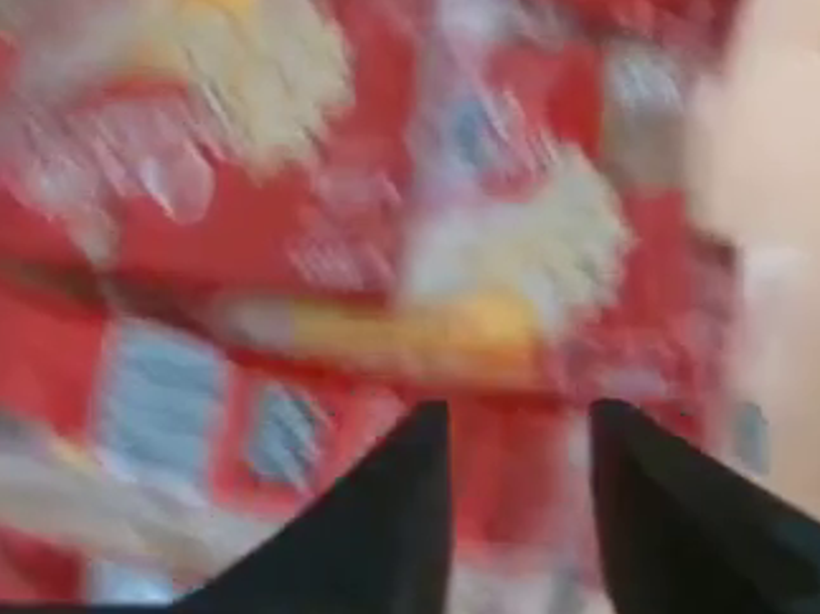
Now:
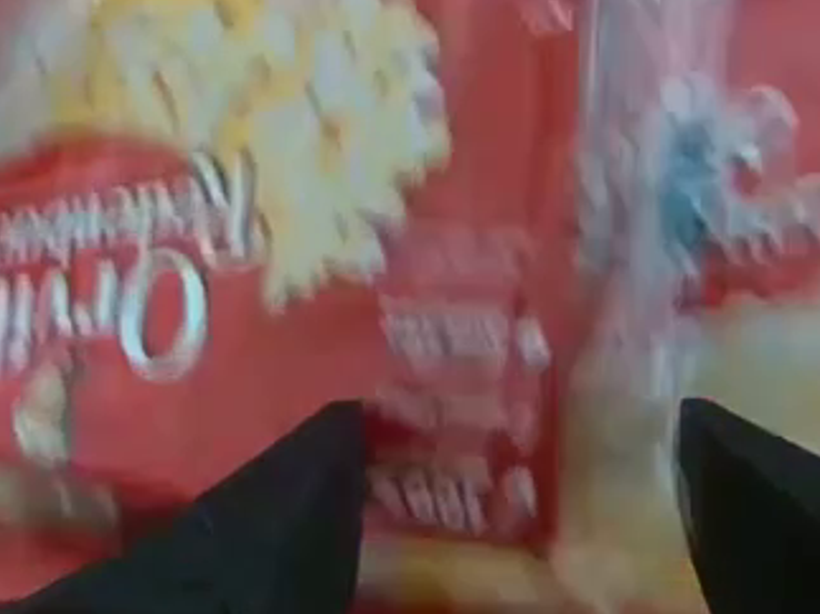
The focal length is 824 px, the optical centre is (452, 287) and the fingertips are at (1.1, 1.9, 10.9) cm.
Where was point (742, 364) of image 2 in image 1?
[490, 226]
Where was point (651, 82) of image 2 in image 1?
[457, 79]
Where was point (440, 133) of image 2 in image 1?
[350, 94]
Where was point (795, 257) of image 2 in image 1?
[519, 177]
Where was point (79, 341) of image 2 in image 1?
[130, 197]
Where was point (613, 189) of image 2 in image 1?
[435, 130]
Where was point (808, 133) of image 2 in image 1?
[528, 117]
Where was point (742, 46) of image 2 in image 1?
[500, 69]
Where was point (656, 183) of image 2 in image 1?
[456, 130]
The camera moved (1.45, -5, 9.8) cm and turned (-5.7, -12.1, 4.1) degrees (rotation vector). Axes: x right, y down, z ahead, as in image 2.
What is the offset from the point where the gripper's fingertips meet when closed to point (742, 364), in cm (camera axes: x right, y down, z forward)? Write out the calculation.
Match in image 1: (490, 226)
Lens distortion: small
With the camera's turn undone = (490, 226) rotated by (5.7, 12.1, -4.1) degrees = (663, 130)
Parallax in y = 130 - 364 = -234 px
Pixels from centre = 130 - 287 = -157 px
Depth = (focal length * move down - pixels from centre * move ahead) / parallax = (824 * (-5) - (-157) * 9.8) / (-234) = (-4120 - (-1538.6)) / (-234) = -2581.4 / (-234) = 11.0 cm
Right of the camera = (x - centre x) * depth / focal length = (742 - 452) * 11.0 / 824 = 3.9 cm
Down from the camera = (y - centre y) * depth / focal length = (364 - 287) * 11.0 / 824 = 1.0 cm
From the fingertips = (right, down, depth) - fingertips = (3.9, 1.0, 11.0) - (1.1, 1.9, 10.9) = (2.8, -0.9, 0.1) cm
Between the fingers? maybe
